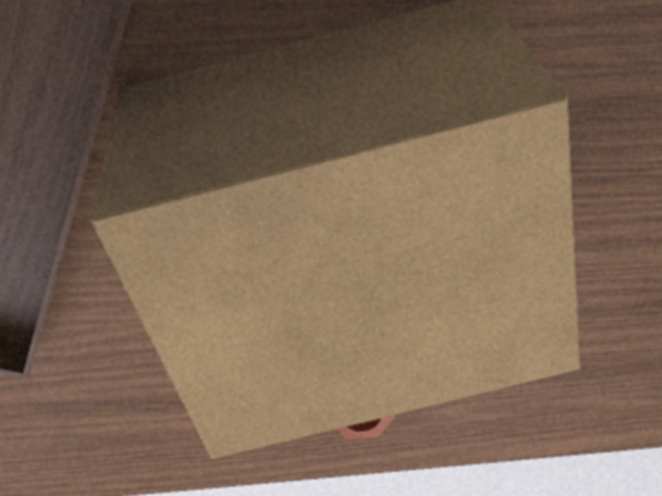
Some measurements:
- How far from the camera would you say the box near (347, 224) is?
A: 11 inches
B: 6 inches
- A
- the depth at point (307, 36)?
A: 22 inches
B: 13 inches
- B
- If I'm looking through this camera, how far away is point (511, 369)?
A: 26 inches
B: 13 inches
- B
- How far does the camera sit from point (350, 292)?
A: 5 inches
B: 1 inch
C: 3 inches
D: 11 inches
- D
